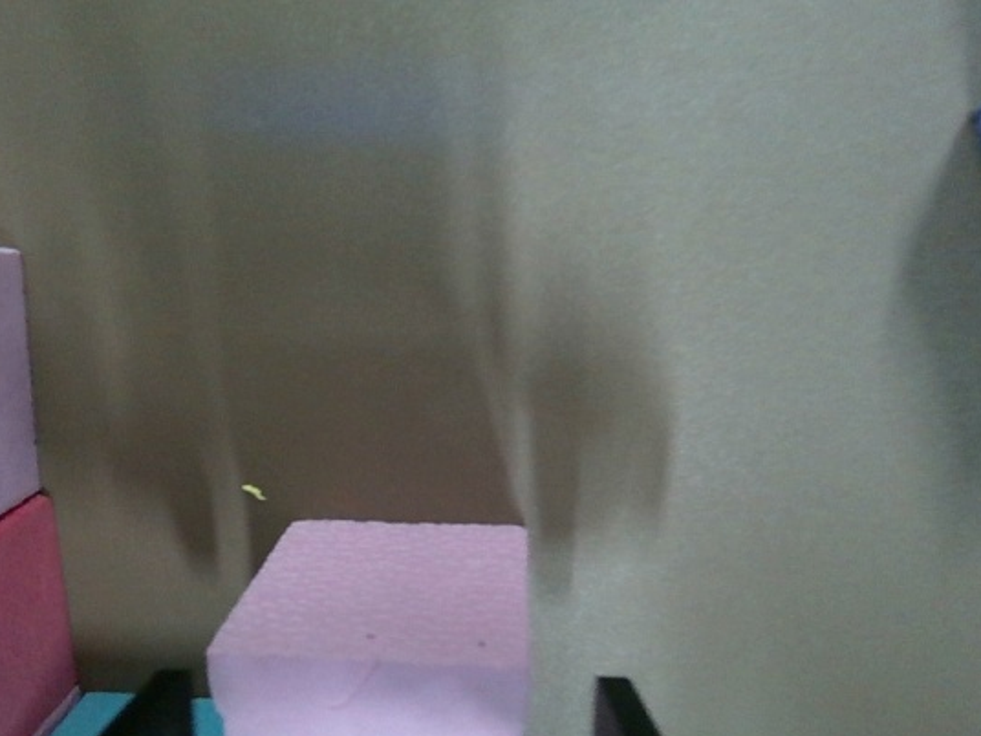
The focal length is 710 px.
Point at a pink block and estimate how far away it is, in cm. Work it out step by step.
Pixel: (370, 654)
Opposite edges: (216, 700), (526, 700)
Size in pixels = 526 − 216 = 310 px
Real size ≈ 5.5 cm
Depth = focal length × real size ÷ size in pixels = 710 × 5.5 ÷ 310 = 12.6 cm
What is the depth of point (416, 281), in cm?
15.8
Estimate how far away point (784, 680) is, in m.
0.182
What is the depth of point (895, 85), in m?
0.138
